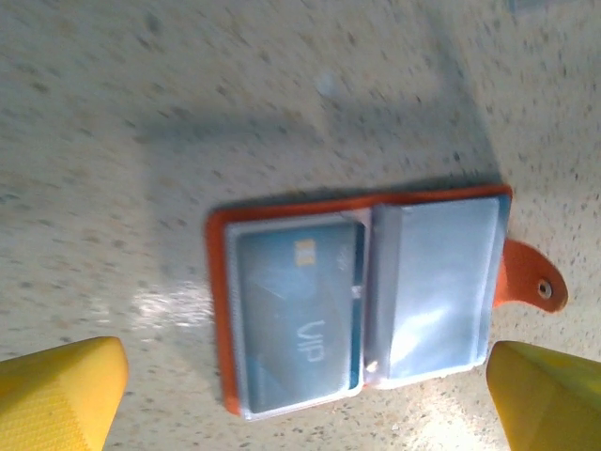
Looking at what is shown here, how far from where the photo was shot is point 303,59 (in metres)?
0.138

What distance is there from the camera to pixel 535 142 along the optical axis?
183mm

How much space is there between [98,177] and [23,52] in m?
0.042

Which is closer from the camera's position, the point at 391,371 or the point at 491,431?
the point at 391,371

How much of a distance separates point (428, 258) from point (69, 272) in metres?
0.149

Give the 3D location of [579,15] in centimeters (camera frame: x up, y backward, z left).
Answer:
(9.7, -16.8, -12.9)

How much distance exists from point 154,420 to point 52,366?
0.112 metres

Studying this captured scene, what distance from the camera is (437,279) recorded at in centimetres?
17.3

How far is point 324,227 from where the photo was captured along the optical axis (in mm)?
148

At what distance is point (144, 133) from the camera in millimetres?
129

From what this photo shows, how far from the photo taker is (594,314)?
0.785ft

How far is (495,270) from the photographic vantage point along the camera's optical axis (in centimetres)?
18.3

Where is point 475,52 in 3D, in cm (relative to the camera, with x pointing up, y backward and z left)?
(7.5, -15.8, -7.6)

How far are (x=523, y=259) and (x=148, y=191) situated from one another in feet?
0.602

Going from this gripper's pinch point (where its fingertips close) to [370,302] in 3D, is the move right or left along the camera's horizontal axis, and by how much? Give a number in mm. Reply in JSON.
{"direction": "right", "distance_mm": 31}

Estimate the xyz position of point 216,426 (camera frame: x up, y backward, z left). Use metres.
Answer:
(-0.097, -0.175, 0.040)

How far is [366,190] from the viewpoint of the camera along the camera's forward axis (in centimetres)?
16.2

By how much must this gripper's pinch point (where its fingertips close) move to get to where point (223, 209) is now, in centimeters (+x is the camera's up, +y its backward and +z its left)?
(4.1, -5.2, 3.2)

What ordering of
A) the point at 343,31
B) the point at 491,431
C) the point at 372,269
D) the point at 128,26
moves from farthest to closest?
the point at 491,431 → the point at 372,269 → the point at 343,31 → the point at 128,26

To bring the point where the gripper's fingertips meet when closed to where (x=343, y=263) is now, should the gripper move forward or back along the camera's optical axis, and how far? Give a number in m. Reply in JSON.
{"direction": "forward", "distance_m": 0.062}

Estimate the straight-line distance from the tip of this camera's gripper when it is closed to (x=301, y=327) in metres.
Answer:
0.066

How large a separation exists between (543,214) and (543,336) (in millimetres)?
86

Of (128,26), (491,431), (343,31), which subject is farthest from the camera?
(491,431)

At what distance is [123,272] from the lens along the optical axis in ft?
0.462

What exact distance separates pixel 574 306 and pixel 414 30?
20.1cm

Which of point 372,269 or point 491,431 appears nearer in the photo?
point 372,269
